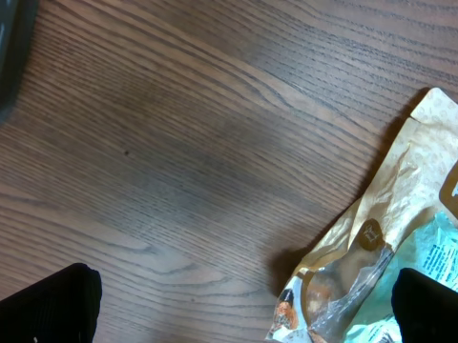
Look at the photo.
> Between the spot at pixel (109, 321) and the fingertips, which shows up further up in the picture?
The fingertips.
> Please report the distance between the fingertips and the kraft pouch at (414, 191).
Around 6 in.
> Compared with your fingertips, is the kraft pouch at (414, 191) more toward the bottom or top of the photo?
Top.
